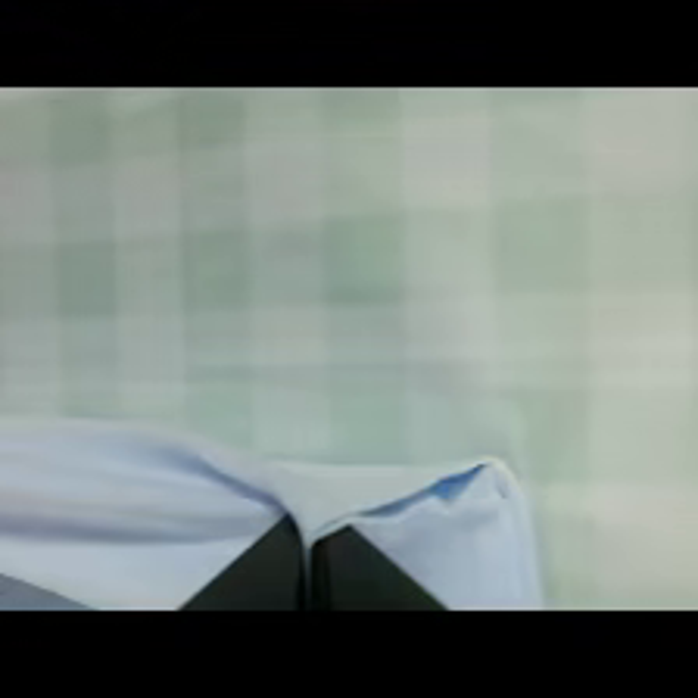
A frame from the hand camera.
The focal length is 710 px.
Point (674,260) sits 30 centimeters from the camera.
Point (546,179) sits 32 centimeters from the camera.
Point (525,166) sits 32 centimeters from the camera.
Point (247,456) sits 37 centimeters from the camera.
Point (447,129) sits 33 centimeters from the camera.
